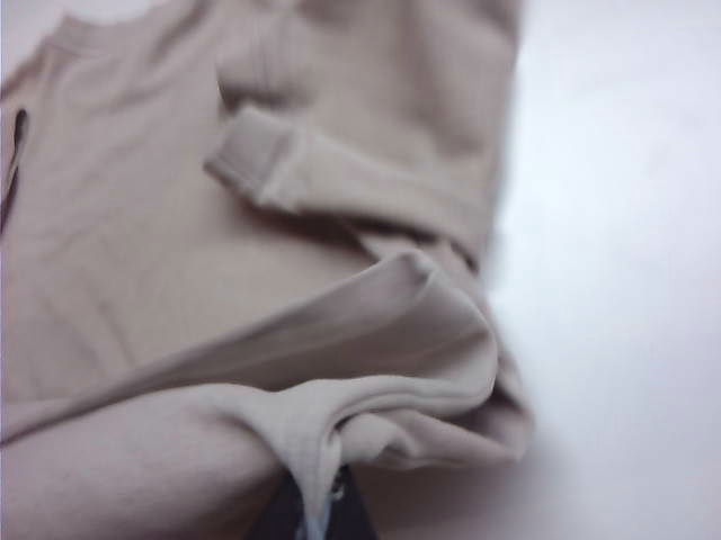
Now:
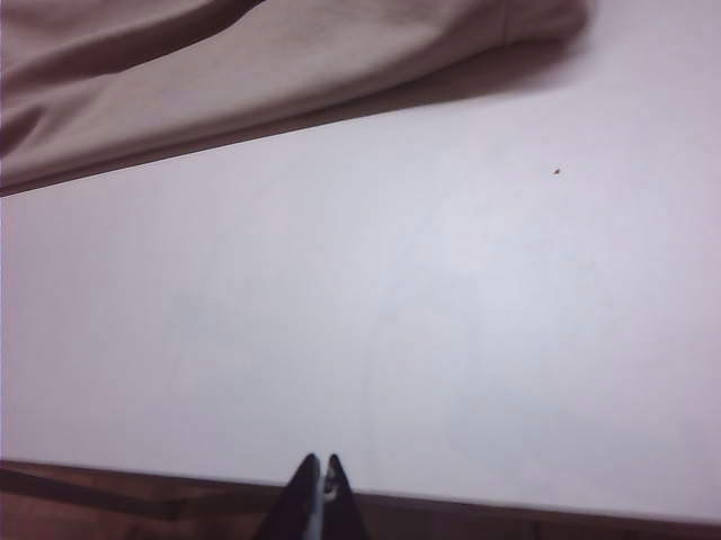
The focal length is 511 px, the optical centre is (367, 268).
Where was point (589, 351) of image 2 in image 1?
out of view
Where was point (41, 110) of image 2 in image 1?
out of view
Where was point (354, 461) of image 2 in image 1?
out of view
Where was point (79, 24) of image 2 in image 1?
out of view
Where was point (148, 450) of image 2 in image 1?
out of view
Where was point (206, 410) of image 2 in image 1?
out of view
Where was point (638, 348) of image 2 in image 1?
out of view
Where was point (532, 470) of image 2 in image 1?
out of view
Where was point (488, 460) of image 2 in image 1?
out of view
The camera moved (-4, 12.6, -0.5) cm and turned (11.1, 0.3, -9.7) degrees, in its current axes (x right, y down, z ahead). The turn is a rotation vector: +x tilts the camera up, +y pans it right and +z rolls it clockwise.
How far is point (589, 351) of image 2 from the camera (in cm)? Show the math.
Same point in image 1: out of view, so can't triangulate
Estimated depth ≈ 15.7 cm
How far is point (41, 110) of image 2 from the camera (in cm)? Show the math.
Same point in image 1: out of view, so can't triangulate
Estimated depth ≈ 37.4 cm
